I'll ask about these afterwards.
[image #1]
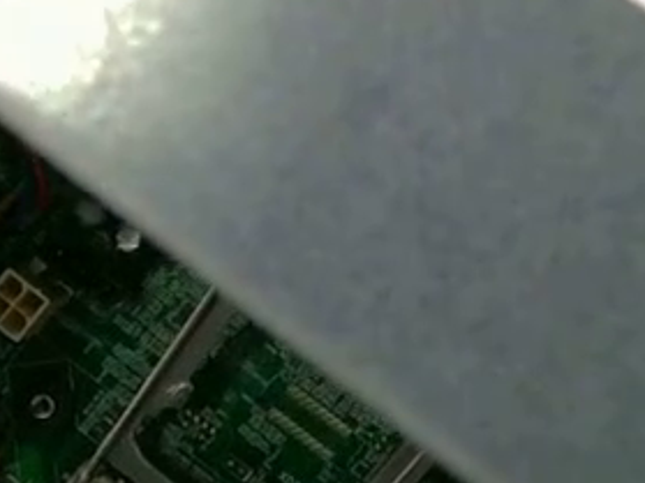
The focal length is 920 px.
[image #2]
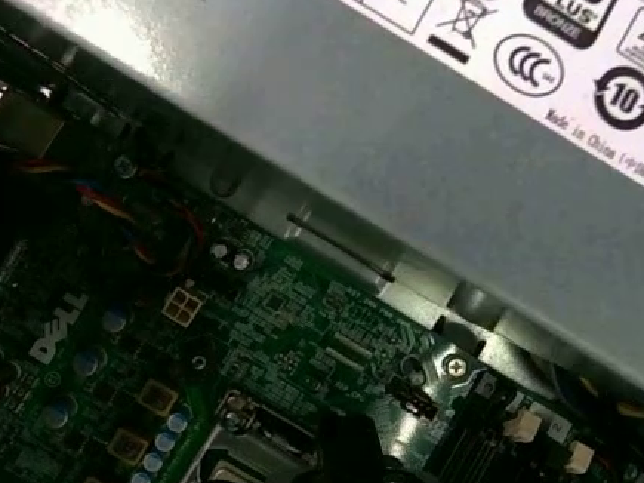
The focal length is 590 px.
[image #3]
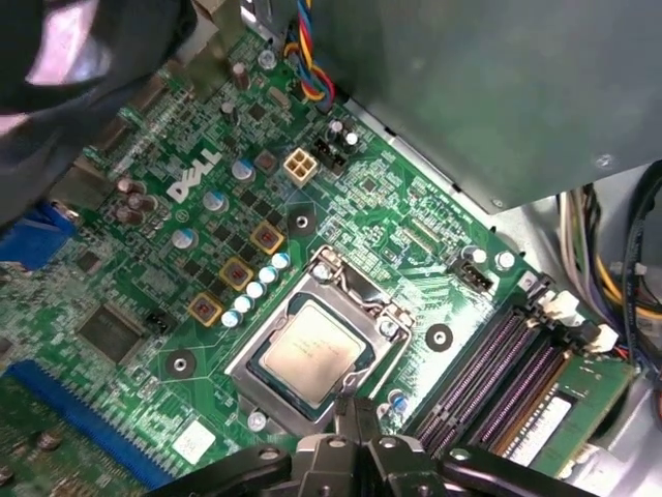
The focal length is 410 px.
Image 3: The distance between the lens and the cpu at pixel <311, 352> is 16 centimeters.
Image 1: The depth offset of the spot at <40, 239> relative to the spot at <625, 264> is 14 centimeters.
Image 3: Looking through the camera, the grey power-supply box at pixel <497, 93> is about 12 centimeters away.
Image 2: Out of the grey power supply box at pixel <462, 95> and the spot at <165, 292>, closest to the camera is the grey power supply box at pixel <462, 95>.
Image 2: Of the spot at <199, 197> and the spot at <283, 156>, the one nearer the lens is the spot at <283, 156>.
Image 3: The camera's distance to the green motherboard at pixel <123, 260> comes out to 17 centimeters.
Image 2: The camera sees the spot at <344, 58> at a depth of 6 centimeters.
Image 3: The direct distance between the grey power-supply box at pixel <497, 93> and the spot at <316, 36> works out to 8 centimeters.
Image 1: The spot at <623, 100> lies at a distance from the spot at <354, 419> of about 15 centimeters.
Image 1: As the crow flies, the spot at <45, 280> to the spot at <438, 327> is 15 centimeters.
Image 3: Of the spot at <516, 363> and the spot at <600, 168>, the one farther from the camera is the spot at <516, 363>.
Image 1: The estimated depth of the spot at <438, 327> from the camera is 4 centimeters.
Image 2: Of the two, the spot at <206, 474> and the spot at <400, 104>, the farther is the spot at <206, 474>.
